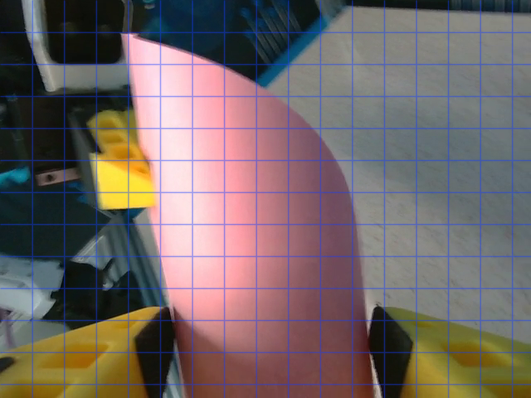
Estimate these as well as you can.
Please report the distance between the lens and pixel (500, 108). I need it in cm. 41.4 cm.
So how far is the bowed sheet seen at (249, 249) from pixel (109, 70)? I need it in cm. 17.7 cm.
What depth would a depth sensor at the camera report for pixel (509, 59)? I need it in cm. 44.5 cm.
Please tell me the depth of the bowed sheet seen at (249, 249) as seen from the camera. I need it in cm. 7.8 cm.
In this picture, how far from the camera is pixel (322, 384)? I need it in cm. 8.1 cm.
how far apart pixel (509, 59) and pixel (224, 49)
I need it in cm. 54.3 cm.
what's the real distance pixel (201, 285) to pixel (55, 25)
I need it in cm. 16.8 cm.
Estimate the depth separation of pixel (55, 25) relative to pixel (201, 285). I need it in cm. 8.4 cm.
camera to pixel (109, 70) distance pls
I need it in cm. 19.8 cm.
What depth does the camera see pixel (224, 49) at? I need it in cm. 73.6 cm.
